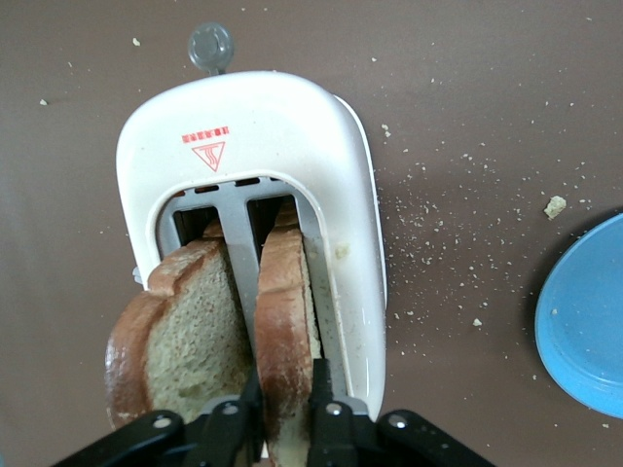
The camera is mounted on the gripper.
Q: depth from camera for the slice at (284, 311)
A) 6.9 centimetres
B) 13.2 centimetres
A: B) 13.2 centimetres
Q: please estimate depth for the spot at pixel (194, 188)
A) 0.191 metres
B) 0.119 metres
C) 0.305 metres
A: A) 0.191 metres
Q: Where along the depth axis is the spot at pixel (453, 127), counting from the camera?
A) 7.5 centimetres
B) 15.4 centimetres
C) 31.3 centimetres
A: C) 31.3 centimetres
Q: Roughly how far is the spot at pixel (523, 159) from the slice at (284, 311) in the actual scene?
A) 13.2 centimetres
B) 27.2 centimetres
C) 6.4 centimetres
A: B) 27.2 centimetres
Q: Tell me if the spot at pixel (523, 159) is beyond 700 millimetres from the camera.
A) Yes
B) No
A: B) No
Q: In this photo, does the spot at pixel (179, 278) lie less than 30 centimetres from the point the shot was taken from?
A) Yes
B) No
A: A) Yes
